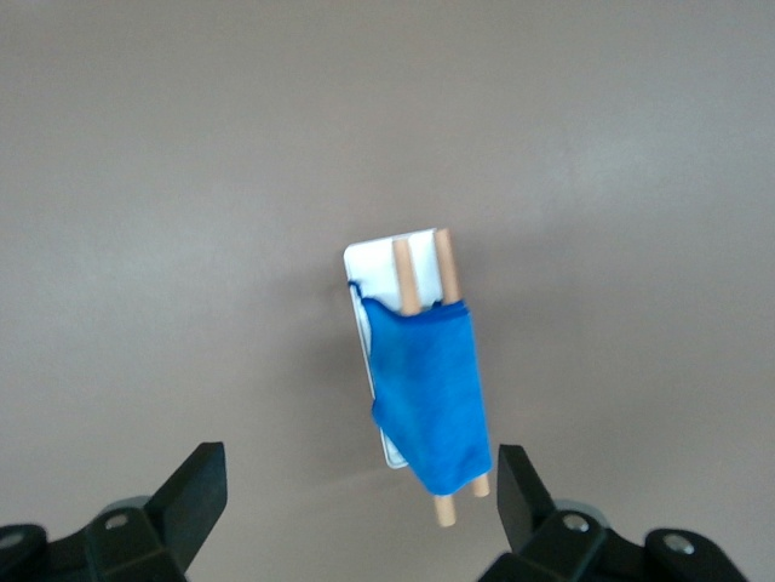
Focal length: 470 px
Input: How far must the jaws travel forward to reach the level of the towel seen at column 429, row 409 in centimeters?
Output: 20.8 cm
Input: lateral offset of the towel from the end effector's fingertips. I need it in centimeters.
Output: 4.0 cm to the right
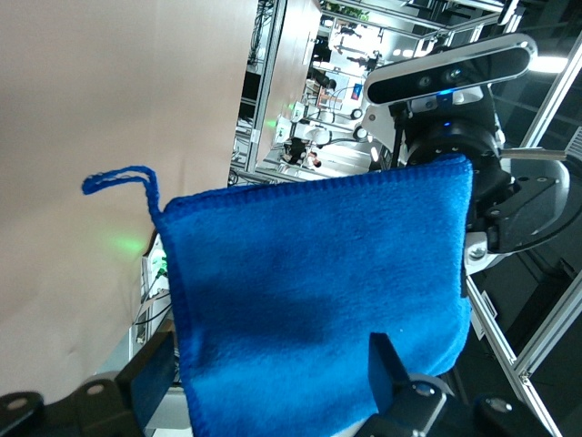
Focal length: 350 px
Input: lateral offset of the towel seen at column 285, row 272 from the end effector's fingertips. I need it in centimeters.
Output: 0.7 cm to the right
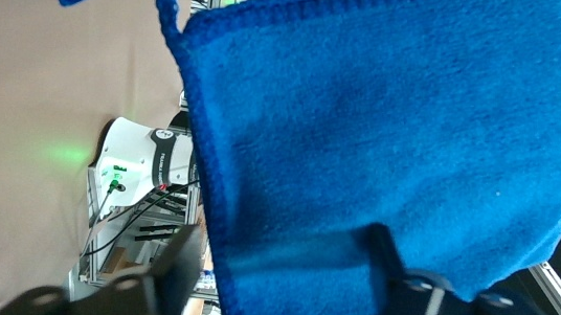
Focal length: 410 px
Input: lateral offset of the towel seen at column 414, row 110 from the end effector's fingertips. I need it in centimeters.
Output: 4.9 cm to the right
